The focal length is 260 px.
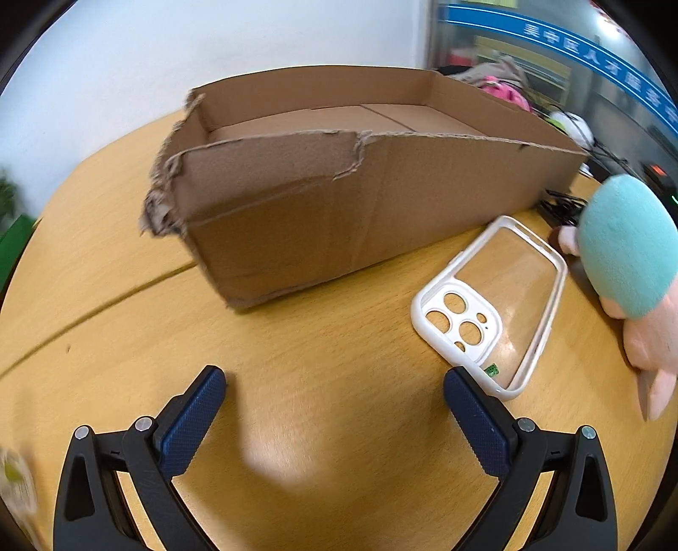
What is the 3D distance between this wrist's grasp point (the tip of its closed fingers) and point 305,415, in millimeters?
37

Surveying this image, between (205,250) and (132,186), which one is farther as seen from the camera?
(132,186)

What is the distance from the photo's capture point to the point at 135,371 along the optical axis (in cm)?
10.6

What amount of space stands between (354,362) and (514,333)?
3.69 inches

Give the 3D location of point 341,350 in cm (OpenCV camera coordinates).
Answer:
(0.3, 2.8, 11.8)

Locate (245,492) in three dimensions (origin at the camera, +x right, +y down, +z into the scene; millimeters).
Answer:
(-37, 83, 78)

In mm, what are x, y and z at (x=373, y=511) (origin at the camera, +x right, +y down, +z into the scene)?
(16, 88, 75)

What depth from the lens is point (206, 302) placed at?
133 millimetres

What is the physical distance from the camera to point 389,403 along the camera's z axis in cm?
10.4

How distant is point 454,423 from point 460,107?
1.576 ft

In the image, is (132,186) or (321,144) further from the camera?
(132,186)

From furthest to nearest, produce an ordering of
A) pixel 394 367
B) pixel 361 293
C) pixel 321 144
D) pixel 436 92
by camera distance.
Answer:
pixel 436 92, pixel 361 293, pixel 394 367, pixel 321 144

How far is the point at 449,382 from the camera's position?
9.9cm

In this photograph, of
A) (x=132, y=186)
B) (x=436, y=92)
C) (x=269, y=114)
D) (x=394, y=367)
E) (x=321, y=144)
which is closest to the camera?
(x=321, y=144)

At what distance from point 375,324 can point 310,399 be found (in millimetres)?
48

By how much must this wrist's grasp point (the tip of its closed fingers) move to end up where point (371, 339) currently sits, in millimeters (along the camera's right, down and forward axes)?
(18, -11, -9)

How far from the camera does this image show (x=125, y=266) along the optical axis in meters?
0.149

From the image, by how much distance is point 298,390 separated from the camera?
0.107 meters

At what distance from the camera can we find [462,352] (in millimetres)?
112

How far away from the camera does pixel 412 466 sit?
0.283 feet

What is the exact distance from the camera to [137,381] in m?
0.103

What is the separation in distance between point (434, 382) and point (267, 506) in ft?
0.303

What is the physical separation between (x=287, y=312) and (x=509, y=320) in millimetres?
126

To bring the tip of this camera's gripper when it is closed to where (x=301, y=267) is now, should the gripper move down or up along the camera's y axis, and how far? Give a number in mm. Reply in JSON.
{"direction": "up", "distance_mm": 45}

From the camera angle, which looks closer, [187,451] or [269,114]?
[187,451]

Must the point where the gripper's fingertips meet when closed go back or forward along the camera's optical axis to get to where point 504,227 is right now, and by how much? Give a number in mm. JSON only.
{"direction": "forward", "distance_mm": 45}

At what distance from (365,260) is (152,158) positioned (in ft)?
1.207
